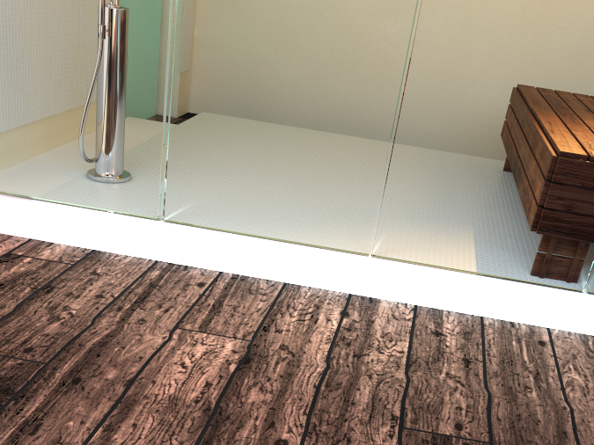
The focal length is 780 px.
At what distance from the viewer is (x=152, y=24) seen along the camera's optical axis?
7.71ft

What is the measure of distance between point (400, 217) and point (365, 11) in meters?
0.61

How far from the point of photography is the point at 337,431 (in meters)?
1.72

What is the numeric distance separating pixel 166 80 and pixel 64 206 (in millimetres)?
552

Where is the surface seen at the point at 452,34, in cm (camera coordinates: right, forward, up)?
(43, 220, 52)

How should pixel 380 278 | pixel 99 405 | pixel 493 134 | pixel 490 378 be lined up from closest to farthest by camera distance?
pixel 99 405, pixel 490 378, pixel 493 134, pixel 380 278

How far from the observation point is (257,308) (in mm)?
2303

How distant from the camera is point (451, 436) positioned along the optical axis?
5.74 ft

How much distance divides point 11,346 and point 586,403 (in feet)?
4.80

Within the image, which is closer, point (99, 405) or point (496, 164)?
point (99, 405)

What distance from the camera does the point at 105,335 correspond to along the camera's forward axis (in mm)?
2037

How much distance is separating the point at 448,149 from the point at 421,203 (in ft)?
0.61

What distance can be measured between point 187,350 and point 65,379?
319mm

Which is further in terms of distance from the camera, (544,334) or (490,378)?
(544,334)

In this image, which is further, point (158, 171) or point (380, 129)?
point (158, 171)

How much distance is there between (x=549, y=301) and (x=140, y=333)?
1.24 meters

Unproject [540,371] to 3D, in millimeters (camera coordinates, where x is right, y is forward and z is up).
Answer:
(680, 2111, -414)

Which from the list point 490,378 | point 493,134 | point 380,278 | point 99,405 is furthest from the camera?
point 380,278

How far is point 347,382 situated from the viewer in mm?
1935

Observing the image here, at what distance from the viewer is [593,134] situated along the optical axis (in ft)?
7.24

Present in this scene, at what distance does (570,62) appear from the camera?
2.16 m

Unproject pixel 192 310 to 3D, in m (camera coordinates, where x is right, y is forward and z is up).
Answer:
(-0.30, 2.24, -0.25)

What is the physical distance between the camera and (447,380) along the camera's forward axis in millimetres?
2006
